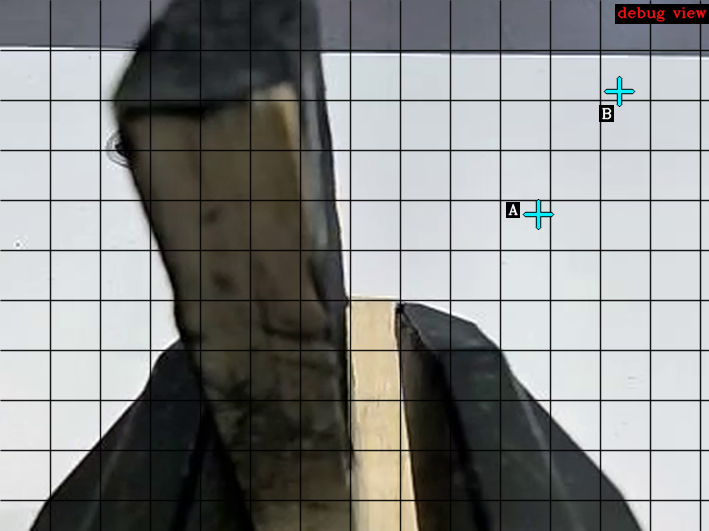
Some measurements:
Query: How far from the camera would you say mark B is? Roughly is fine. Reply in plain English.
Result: It's 37 cm away.
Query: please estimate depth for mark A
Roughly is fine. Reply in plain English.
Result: That's 27 cm.
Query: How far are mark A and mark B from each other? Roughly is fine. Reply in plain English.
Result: I'd say 15 cm.
